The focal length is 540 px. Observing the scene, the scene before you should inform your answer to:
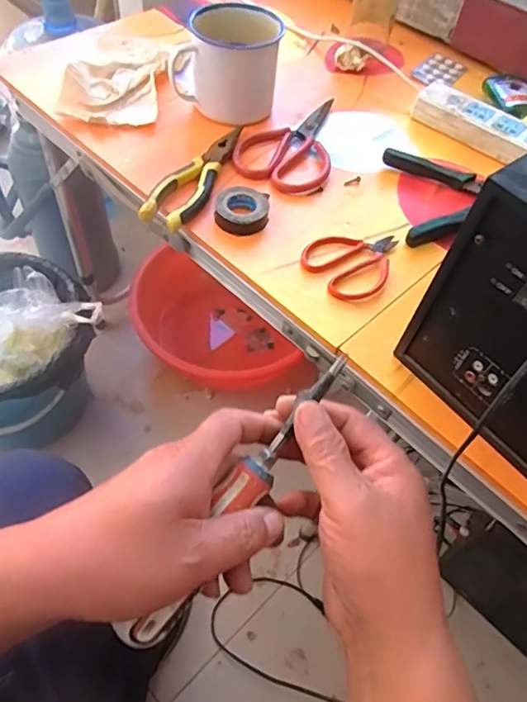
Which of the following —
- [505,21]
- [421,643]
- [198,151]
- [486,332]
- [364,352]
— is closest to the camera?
[421,643]

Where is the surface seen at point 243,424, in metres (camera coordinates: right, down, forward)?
(-0.011, 0.042, 0.304)

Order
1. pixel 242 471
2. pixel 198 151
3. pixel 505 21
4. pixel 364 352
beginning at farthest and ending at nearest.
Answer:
pixel 505 21 > pixel 198 151 > pixel 364 352 > pixel 242 471

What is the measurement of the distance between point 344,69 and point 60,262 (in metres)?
0.592

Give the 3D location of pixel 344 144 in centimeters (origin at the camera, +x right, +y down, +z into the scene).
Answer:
(9.5, -24.3, 63.2)

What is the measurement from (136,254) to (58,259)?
283mm

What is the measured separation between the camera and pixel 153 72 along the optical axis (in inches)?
25.91

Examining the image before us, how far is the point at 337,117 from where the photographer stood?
26.39 inches

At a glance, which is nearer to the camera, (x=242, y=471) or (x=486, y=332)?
(x=242, y=471)

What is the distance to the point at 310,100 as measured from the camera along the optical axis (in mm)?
685

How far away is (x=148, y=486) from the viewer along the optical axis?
25.7cm

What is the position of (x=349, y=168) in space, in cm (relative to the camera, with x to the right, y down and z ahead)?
(9.8, -20.6, 60.8)

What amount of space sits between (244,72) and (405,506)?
0.524 meters

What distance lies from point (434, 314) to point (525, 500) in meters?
0.159

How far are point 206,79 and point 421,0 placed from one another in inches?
14.94

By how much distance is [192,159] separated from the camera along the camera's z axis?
0.575 metres

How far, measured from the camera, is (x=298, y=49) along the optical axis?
2.466ft

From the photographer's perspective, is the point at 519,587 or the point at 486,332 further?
the point at 519,587

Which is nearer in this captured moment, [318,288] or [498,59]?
[318,288]

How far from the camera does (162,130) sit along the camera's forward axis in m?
0.623

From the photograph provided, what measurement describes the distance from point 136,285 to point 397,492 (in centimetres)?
87.1

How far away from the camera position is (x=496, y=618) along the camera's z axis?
76.3cm

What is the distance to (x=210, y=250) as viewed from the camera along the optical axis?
535 mm
